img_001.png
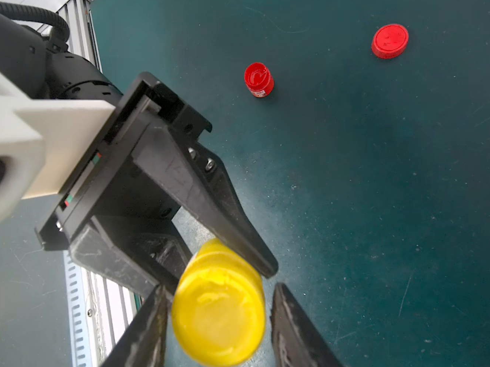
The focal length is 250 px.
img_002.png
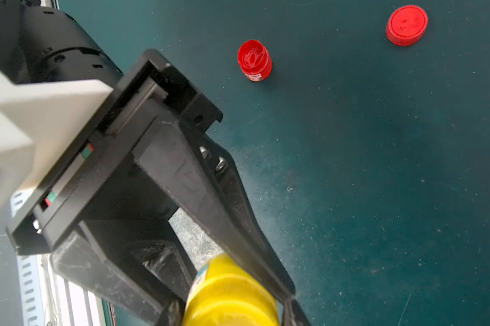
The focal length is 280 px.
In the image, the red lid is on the right.
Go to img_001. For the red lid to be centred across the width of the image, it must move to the left.
